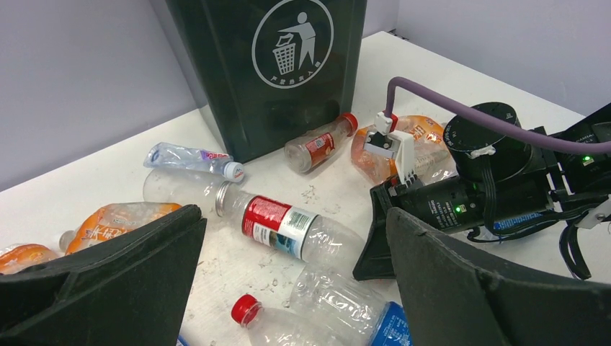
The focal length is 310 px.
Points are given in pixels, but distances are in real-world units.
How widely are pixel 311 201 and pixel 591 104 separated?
59.2cm

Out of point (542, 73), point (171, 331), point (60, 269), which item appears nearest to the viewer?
point (60, 269)

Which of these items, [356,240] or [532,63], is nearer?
[356,240]

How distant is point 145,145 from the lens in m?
0.612

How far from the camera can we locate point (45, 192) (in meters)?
0.545

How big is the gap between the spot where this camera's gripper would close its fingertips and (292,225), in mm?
248

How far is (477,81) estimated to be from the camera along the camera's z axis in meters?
0.678

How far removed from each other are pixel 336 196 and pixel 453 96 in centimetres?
36.0

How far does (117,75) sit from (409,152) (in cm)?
52.8

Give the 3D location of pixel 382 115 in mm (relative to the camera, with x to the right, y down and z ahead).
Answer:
(82, -63, 321)

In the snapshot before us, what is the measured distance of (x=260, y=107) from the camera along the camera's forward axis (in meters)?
0.480

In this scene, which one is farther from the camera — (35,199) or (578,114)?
(578,114)

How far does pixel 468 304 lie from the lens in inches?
2.88

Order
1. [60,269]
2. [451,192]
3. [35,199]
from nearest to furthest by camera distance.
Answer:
1. [60,269]
2. [451,192]
3. [35,199]

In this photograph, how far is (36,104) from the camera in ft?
1.684

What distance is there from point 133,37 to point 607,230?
78.7 centimetres

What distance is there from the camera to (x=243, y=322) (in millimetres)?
346

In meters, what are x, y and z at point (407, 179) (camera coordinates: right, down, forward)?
(0.109, 0.002, 0.327)

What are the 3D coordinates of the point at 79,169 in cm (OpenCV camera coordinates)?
(-42.1, -1.5, 58.0)

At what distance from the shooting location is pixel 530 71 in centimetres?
66.5

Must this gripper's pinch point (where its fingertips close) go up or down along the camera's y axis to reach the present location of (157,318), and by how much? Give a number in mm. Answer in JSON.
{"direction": "down", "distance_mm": 31}

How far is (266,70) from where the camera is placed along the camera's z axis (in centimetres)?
43.7

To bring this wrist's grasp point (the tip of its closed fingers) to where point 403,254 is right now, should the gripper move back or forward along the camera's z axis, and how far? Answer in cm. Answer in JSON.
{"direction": "back", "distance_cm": 2.6}

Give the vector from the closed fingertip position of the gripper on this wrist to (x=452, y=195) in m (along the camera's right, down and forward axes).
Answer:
(0.147, 0.001, 0.147)

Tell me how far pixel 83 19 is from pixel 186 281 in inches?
21.64

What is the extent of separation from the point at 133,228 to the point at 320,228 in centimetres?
24.5
